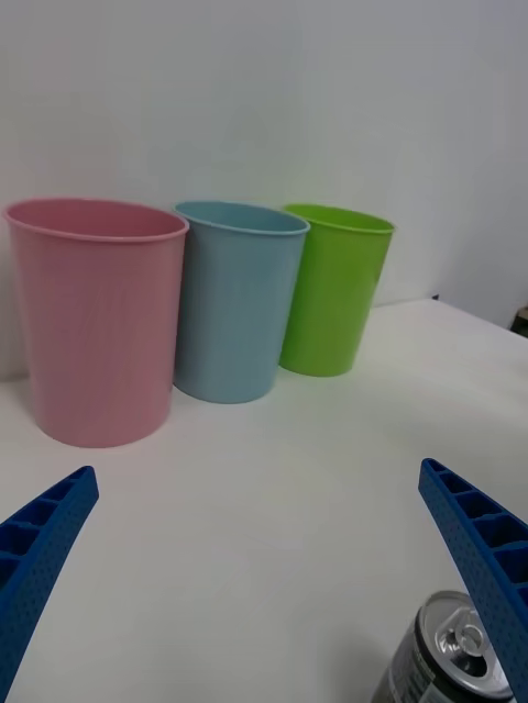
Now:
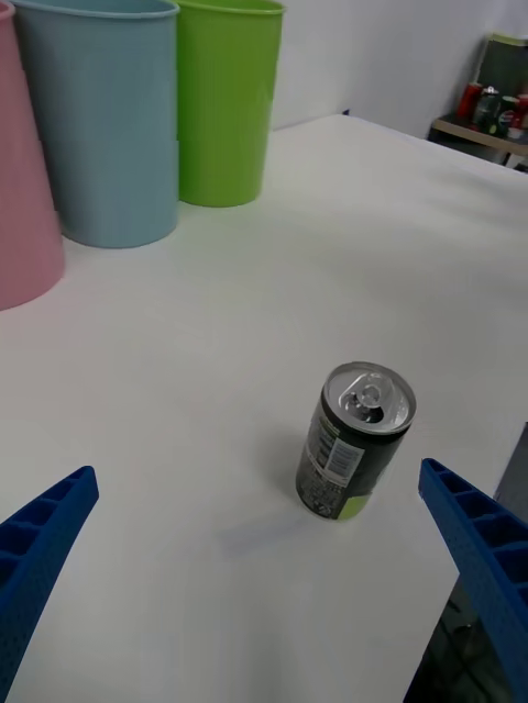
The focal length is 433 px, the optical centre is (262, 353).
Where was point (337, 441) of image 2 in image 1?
[430, 686]
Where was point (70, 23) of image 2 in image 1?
[226, 236]
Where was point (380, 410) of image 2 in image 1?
[482, 660]
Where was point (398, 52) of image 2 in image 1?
[488, 251]
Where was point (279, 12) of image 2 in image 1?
[390, 232]
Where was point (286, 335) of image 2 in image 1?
[368, 522]
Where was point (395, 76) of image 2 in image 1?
[484, 270]
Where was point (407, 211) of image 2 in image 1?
[497, 403]
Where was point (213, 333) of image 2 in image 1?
[296, 507]
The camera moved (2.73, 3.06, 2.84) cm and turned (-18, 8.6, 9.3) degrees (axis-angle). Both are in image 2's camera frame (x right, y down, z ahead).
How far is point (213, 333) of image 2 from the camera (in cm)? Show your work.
In image 1: (296, 507)
Lens distortion: small
Corrected for the turn = (296, 507) rotated by (18, -8.6, -9.3) degrees = (243, 363)
Disparity in x = 243 − 213 = 30 px
Pixels from centre = 243 − 262 = -19 px
Depth = (focal length × move right − pixels from centre × move ahead) ÷ disparity = (433 × 2.73 − (-19) × 2.84) ÷ 30 = (1182.09 − (-53.96)) ÷ 30 = 1236.05 ÷ 30 = 41.2 cm
